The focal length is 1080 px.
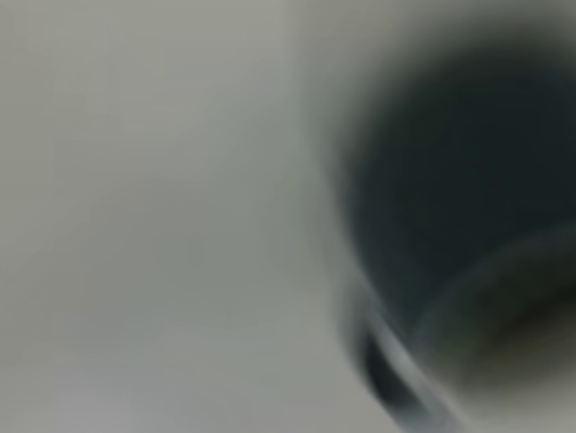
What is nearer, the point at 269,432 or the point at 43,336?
the point at 43,336

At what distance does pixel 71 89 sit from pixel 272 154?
0.224ft

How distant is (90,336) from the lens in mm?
402

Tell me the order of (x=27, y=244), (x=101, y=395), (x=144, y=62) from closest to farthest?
(x=144, y=62)
(x=27, y=244)
(x=101, y=395)

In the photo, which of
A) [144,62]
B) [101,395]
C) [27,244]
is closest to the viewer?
[144,62]

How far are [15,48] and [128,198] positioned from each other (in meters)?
0.07

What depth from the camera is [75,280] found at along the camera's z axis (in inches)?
14.89

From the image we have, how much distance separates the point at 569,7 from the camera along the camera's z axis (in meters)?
0.34

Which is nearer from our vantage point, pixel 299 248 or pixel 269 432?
pixel 299 248

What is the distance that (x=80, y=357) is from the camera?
16.10 inches

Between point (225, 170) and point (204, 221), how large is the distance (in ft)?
0.08

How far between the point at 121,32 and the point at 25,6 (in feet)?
0.09

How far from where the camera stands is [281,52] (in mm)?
329

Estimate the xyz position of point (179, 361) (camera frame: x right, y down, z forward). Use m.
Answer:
(-0.042, 0.056, 0.425)

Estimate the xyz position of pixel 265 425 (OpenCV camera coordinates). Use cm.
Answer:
(-1.0, 9.1, 46.9)

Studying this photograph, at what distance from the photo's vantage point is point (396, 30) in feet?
1.09

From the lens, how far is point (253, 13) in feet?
1.04

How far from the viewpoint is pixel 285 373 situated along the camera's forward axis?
1.462 ft

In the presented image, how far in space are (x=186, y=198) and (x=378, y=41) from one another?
0.08 metres

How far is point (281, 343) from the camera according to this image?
43.0 centimetres

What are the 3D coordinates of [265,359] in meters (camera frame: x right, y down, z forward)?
(-0.009, 0.058, 0.436)

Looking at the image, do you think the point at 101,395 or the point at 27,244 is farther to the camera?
the point at 101,395
